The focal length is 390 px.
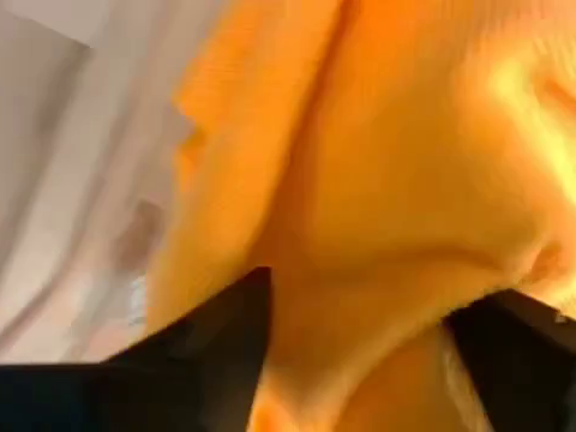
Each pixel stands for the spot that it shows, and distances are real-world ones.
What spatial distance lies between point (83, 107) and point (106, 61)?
0.024m

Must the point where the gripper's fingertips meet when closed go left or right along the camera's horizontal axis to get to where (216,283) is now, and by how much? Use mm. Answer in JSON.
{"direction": "left", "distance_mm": 40}

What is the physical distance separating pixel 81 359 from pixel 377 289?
173 mm

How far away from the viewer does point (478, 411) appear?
0.277ft

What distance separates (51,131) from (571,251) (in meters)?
0.213

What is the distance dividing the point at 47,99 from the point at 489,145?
0.194 m

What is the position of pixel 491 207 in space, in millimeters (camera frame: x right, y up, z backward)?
(47, 2, -86)

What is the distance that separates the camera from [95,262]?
197 mm

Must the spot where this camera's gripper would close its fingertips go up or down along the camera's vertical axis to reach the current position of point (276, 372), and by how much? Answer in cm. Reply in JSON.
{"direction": "down", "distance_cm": 2.0}

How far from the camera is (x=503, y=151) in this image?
0.086 m

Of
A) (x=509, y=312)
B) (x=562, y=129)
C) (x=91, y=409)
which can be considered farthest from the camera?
(x=562, y=129)

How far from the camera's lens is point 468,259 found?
0.284 ft

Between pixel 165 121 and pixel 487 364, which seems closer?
pixel 487 364

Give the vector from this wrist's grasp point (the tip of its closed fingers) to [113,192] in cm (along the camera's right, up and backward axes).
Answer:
(-10.4, 3.0, -8.7)

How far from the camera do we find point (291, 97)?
10.5cm

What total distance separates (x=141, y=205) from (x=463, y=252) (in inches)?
6.07

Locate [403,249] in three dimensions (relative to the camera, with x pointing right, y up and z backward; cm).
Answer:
(2.8, -0.8, -9.3)

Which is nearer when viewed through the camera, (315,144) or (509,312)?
(509,312)

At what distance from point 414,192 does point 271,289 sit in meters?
0.044

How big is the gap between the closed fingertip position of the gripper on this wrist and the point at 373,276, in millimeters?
14

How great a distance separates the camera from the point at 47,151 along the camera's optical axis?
19.4 centimetres

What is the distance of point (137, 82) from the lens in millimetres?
190

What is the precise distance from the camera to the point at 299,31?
0.104 metres

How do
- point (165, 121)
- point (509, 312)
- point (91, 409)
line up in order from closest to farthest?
point (91, 409), point (509, 312), point (165, 121)

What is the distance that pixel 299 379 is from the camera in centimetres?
9.4

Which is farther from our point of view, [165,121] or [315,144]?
[165,121]

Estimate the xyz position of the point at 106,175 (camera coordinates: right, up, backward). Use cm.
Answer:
(-8.5, 1.9, -19.4)
